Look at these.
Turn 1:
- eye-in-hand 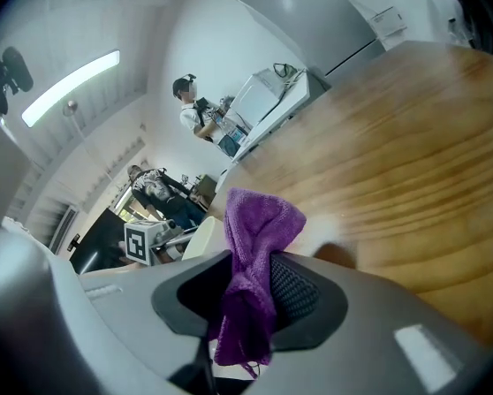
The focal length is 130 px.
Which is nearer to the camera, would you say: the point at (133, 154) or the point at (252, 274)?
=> The point at (252, 274).
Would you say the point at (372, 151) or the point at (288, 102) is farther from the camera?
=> The point at (288, 102).
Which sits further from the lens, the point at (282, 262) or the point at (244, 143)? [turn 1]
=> The point at (244, 143).
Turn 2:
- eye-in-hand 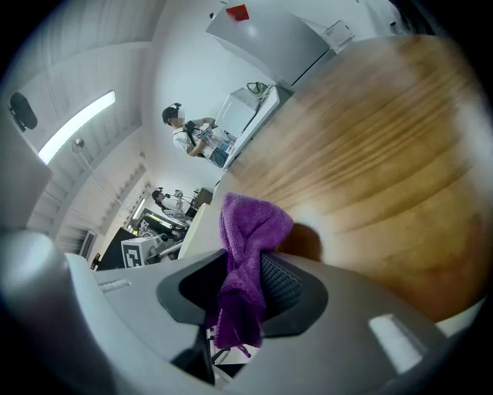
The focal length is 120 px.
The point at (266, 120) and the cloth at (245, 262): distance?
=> 64.6 centimeters.
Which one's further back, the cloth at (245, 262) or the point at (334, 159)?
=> The point at (334, 159).
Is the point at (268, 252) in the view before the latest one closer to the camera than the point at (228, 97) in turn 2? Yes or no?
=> Yes.
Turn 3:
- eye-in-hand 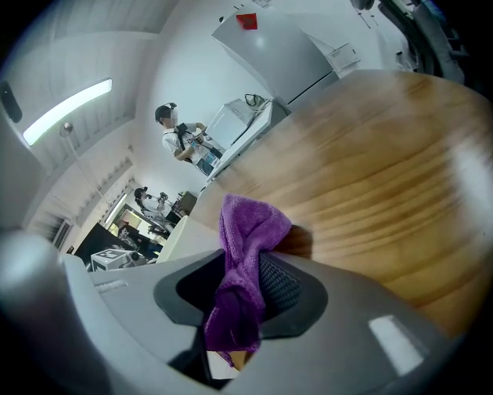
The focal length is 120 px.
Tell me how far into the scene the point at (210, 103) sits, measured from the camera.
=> 145.0 centimeters.
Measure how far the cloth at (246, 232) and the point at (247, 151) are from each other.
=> 48.3 centimeters.
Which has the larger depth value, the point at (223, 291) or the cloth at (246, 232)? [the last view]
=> The cloth at (246, 232).
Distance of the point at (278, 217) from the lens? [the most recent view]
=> 11.3 centimeters.
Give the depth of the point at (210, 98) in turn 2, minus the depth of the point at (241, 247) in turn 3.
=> 134.2 centimeters.
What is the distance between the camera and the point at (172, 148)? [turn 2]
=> 242.0 centimeters.
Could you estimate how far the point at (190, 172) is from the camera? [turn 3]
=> 262.2 centimeters.
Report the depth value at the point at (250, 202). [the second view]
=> 11.0 centimeters.
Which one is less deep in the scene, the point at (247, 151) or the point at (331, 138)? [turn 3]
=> The point at (331, 138).
